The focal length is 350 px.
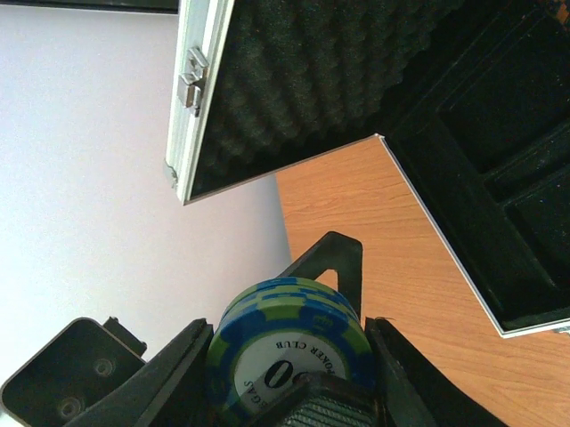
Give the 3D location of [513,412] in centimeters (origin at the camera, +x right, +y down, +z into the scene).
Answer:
(20.7, 18.1, 31.3)

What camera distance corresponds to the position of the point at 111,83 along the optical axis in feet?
1.80

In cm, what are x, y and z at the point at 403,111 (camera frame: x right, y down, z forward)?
(10.3, -8.9, 30.4)

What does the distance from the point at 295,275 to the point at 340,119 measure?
189mm

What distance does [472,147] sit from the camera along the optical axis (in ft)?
0.93

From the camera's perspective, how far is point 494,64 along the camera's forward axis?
25.3 cm

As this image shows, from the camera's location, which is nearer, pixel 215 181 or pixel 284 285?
pixel 284 285

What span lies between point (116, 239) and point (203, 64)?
47.6 cm

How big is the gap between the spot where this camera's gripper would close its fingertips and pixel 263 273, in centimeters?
57.0

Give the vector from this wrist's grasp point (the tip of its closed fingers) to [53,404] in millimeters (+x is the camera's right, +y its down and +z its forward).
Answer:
(-80, 32, 23)

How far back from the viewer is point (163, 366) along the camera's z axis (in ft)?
0.21

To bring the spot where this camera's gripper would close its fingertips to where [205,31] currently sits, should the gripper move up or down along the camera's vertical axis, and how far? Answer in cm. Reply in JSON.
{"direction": "up", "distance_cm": 10.5}

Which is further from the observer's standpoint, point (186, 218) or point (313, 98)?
point (186, 218)

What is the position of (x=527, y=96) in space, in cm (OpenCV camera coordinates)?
(17.1, -8.2, 24.4)

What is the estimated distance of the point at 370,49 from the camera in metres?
0.23

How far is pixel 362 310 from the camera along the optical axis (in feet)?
1.55

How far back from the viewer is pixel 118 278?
0.54 metres

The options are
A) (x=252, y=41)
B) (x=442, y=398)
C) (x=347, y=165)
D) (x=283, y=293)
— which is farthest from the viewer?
(x=347, y=165)

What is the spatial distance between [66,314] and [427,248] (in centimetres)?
50.6

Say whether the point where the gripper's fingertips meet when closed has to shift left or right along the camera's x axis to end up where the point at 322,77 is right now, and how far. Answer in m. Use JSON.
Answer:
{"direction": "right", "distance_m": 0.023}

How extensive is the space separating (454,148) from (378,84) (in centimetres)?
8.4

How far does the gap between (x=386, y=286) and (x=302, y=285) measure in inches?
14.55

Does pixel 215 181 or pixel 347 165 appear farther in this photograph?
pixel 347 165

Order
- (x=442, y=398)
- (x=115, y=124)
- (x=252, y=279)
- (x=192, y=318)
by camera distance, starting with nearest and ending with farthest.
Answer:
(x=442, y=398), (x=115, y=124), (x=192, y=318), (x=252, y=279)

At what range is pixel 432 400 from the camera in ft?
0.18

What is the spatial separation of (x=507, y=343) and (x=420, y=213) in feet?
0.46

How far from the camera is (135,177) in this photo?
56.2cm
